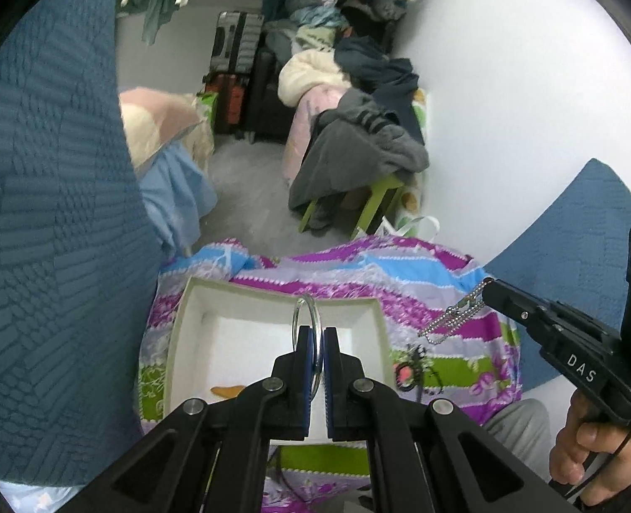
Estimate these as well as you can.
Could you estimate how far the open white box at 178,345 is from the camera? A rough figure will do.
25 centimetres
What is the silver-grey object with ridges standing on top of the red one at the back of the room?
It is a hard-shell suitcase.
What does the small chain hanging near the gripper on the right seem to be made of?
It seems to be made of metal.
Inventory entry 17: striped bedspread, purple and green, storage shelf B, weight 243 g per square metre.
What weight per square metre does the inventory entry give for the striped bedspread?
The entry gives a weight of 243 g per square metre.
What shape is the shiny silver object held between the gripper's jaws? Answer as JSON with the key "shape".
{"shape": "ring"}
